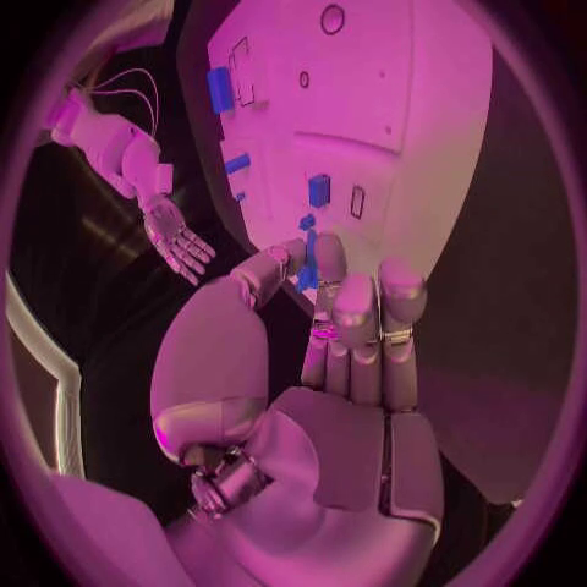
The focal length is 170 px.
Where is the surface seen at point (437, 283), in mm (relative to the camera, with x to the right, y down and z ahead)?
(123, -8, 114)

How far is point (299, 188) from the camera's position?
184mm

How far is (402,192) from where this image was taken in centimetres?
10.1

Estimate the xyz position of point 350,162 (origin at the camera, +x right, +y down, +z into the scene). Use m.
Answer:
(0.046, -0.090, 0.119)

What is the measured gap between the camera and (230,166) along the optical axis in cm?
20.3

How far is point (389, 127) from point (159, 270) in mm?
1456

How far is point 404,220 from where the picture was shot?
4.41 inches

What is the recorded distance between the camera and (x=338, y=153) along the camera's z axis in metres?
0.124

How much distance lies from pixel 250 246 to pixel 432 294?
413 millimetres

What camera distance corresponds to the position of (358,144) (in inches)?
4.20

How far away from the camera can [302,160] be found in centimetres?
15.7

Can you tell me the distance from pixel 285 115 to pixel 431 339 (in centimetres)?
25.5

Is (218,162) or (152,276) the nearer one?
(218,162)

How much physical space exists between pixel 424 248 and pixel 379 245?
4.3 centimetres

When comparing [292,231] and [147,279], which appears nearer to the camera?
[292,231]

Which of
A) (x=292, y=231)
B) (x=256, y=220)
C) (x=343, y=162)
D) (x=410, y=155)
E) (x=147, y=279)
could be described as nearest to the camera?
(x=410, y=155)

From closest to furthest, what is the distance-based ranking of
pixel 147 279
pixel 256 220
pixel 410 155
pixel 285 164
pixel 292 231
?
pixel 410 155 < pixel 285 164 < pixel 292 231 < pixel 256 220 < pixel 147 279

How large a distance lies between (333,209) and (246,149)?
16.4 cm

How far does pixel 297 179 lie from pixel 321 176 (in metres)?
0.044

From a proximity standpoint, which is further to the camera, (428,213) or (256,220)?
(256,220)

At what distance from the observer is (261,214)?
0.291m

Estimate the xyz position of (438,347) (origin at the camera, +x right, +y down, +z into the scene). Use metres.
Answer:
(0.162, 0.049, 0.144)

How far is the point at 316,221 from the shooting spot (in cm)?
19.7
